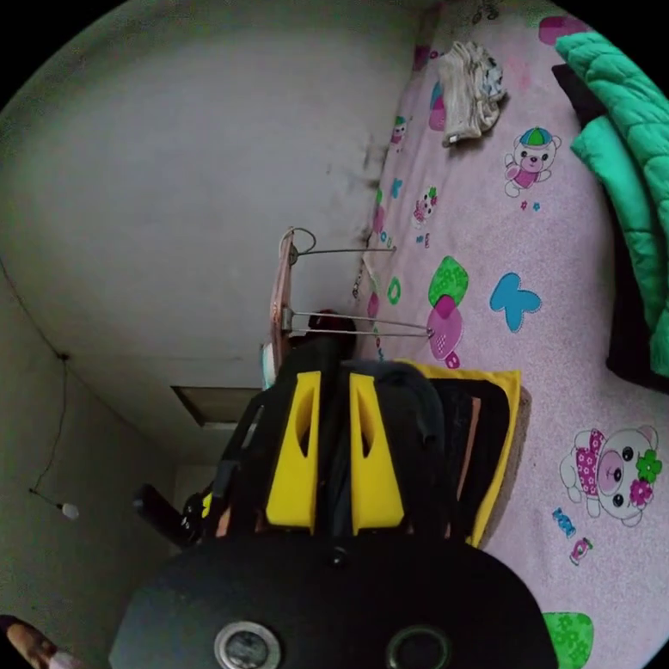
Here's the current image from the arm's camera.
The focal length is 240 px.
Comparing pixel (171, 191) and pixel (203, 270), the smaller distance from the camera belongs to pixel (171, 191).
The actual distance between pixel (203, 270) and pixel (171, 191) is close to 371 millimeters.
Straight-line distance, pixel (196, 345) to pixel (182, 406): 883 millimeters.
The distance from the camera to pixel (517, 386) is 214 millimeters.
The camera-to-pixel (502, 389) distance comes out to 218 millimeters.
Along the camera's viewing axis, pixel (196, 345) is 1285 millimeters out.
